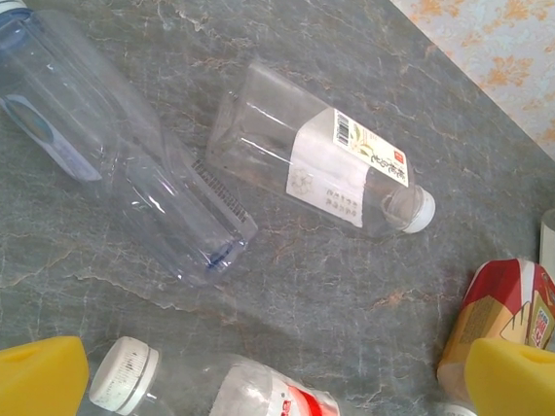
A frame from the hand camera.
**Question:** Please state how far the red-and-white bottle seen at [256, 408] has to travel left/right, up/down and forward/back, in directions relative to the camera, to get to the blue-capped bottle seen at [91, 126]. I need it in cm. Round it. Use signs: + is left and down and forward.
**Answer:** 8, -13, 0

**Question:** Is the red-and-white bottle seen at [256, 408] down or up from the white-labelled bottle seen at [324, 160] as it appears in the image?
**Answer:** down

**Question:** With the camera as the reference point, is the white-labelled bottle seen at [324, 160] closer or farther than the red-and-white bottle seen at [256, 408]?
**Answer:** farther

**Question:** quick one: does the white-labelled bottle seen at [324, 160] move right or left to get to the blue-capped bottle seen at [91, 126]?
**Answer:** left

